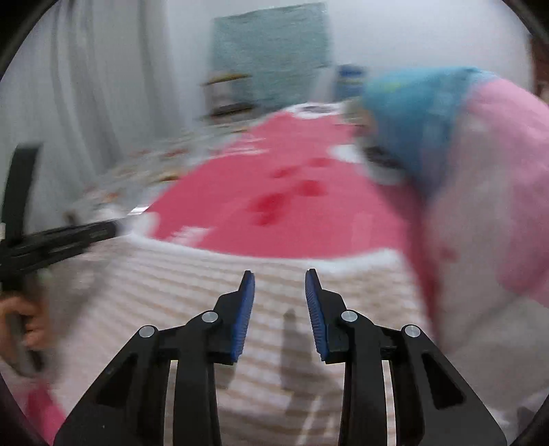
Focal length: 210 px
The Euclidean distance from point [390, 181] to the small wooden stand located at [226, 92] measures 2.340 metres.
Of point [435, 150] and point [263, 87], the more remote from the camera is point [263, 87].
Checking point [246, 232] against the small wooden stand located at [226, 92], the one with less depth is point [246, 232].
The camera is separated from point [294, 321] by 0.143 metres.
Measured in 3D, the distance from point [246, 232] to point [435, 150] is 0.266 metres.
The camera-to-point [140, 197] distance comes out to 0.378 metres.
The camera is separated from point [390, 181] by 0.309 metres.
